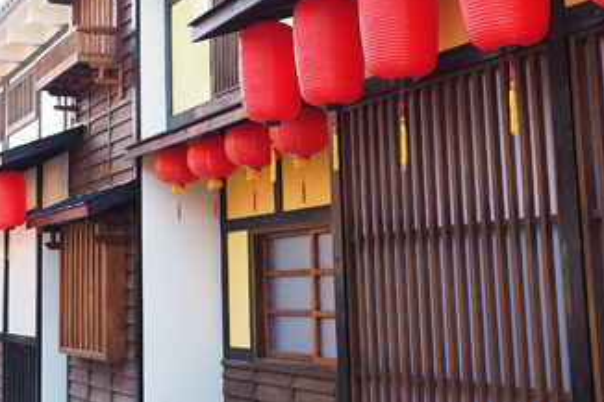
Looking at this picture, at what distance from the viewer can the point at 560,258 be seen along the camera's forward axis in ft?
17.5

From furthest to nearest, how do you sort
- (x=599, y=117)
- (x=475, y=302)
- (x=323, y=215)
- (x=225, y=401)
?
(x=225, y=401)
(x=323, y=215)
(x=475, y=302)
(x=599, y=117)

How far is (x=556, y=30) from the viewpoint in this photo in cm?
524

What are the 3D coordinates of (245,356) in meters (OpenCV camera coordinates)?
(-0.56, 1.51, 10.06)

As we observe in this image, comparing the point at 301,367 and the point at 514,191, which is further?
the point at 301,367

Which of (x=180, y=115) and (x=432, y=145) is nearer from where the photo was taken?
(x=432, y=145)

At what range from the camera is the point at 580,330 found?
512cm

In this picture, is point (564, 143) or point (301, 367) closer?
point (564, 143)

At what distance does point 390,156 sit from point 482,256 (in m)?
1.11

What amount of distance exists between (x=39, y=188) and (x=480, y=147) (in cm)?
978

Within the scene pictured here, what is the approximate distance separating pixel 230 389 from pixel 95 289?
2.06m

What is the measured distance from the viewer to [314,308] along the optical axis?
8.96 metres

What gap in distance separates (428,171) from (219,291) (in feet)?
15.2

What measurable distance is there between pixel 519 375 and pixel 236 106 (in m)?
3.67

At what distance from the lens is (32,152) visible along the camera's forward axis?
12633 mm

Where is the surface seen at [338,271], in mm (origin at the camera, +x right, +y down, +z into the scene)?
(245, 482, 7160)

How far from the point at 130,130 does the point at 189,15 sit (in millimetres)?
1636

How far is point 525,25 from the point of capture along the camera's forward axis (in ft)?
16.3

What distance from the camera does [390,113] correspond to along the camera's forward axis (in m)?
6.70

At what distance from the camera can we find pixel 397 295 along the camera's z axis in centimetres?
664

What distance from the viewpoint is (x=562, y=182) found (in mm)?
5184

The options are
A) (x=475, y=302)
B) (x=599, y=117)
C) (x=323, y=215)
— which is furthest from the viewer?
(x=323, y=215)

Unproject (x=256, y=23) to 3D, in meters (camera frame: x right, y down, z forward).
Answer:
(-0.32, -1.24, 6.98)
